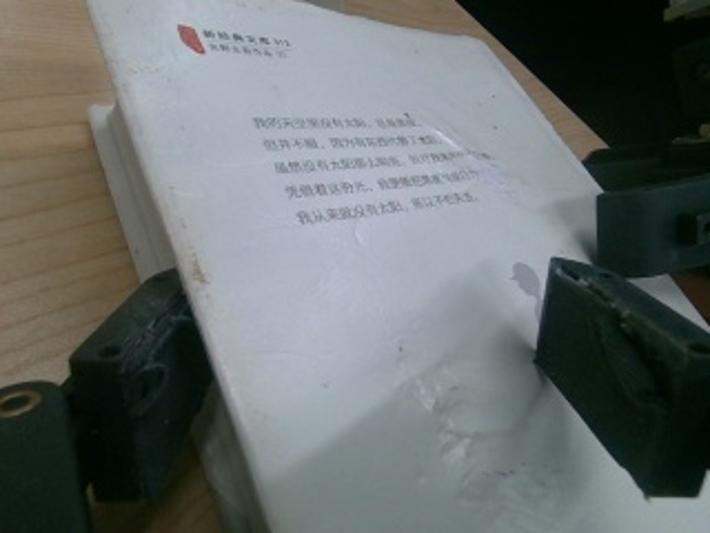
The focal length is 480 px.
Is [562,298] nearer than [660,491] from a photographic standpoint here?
No

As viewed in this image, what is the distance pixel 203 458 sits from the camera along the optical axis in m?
0.086

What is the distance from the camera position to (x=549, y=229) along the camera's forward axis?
0.159 m

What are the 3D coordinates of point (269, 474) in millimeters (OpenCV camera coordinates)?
(-12, 30, 68)

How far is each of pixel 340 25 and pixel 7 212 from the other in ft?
0.379

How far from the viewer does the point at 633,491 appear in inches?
3.92

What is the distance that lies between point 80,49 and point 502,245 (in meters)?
0.151

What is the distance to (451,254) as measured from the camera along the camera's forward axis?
117 mm

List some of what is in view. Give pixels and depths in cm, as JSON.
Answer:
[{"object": "creased cover", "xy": [345, 167], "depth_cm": 11.3}]

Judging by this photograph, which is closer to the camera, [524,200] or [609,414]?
[609,414]

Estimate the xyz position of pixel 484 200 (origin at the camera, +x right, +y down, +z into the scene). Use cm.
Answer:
(3.9, -2.0, 14.6)

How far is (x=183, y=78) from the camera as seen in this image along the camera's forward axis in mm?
96

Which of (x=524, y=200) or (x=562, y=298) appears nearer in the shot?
(x=562, y=298)

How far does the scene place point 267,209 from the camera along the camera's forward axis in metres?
0.092

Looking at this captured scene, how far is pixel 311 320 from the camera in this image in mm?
85

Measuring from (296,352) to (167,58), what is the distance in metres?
0.066

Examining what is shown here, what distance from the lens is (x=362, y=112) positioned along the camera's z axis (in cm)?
13.6

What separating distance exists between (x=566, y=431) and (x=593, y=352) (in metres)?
0.024
